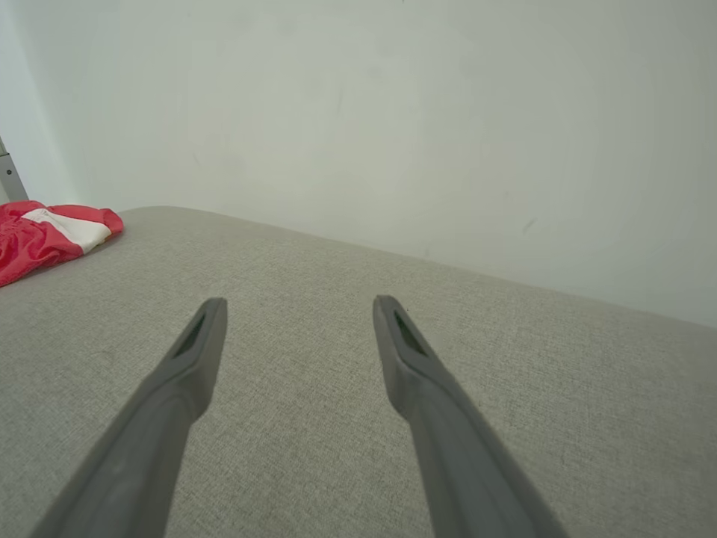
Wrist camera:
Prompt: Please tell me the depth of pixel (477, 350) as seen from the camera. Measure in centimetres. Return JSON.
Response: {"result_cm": 24.4}

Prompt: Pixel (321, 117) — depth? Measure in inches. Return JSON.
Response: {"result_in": 21.7}

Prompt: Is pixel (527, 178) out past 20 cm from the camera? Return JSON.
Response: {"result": true}

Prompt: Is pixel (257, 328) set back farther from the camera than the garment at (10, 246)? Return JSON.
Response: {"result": false}

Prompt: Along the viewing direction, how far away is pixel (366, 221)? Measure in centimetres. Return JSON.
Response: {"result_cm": 58.8}

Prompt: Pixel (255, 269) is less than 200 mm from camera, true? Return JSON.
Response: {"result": false}

